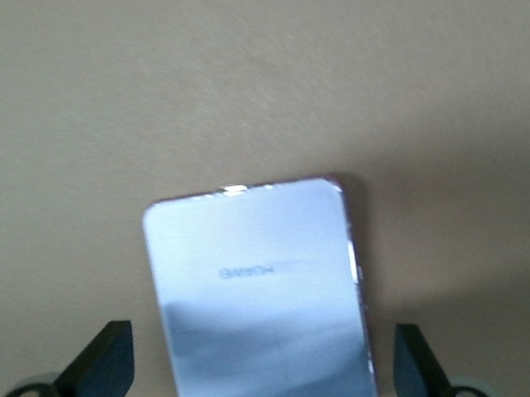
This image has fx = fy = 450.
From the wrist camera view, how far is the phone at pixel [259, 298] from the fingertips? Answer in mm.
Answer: 14 millimetres.
